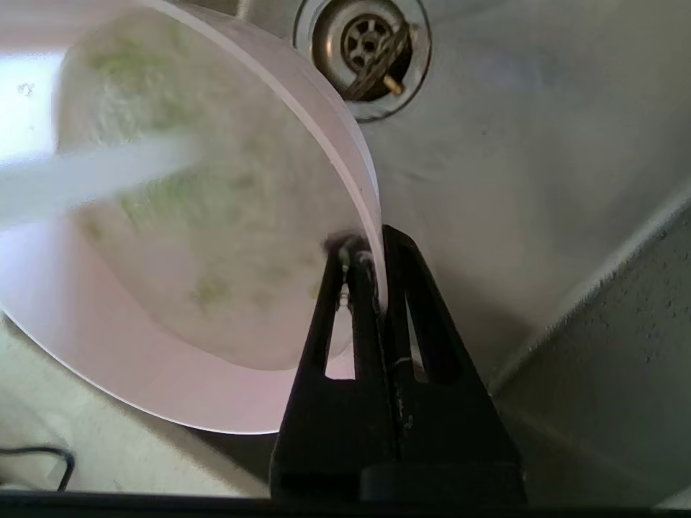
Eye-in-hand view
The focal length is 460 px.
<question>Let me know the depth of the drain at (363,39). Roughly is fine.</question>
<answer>39 centimeters.</answer>
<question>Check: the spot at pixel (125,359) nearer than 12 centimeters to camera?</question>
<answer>No.</answer>
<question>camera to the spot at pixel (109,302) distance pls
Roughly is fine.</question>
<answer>20 centimeters.</answer>
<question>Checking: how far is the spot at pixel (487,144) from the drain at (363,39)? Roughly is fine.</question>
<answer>13 centimeters.</answer>
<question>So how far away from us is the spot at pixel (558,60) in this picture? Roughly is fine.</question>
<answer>34 centimeters.</answer>
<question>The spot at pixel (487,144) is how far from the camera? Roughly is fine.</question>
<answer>38 centimeters.</answer>
